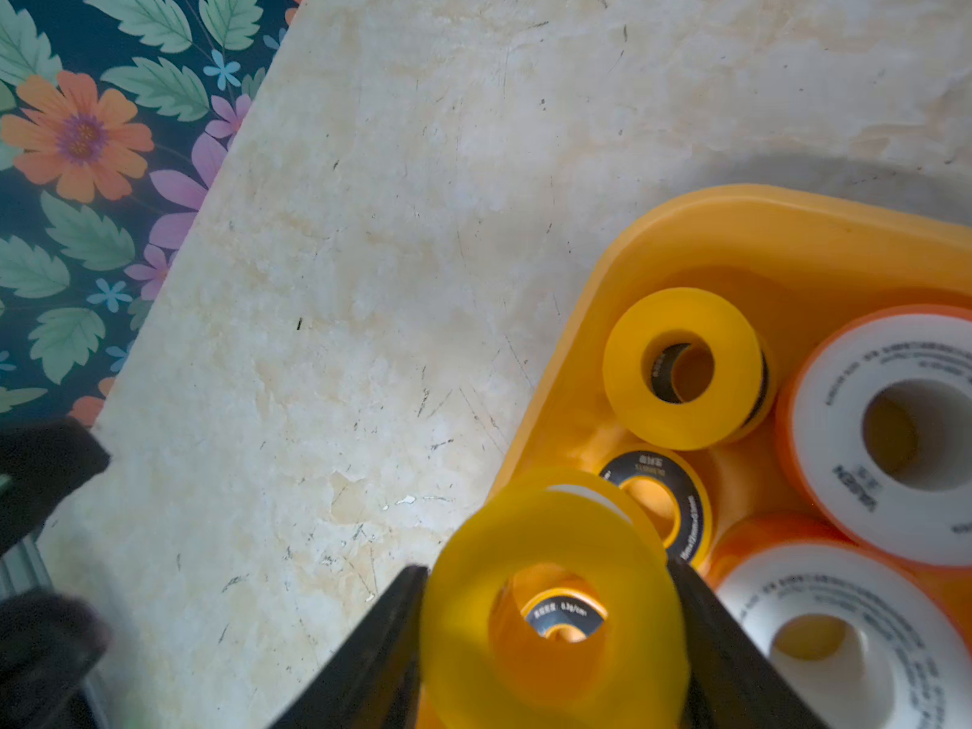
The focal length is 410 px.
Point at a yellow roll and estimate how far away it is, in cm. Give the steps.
Pixel: (499, 677)
Endpoints: (423, 598), (678, 598)
Apparent size = 678 - 423 = 255 px
Actual size ≈ 5.0 cm
Depth = focal length * actual size / apparent size = 410 * 5.0 / 255 = 8.0 cm
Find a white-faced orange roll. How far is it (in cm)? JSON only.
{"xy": [932, 431], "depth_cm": 14.0}
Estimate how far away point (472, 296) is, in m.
0.25
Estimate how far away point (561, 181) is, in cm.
24.5
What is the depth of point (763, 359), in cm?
14.7
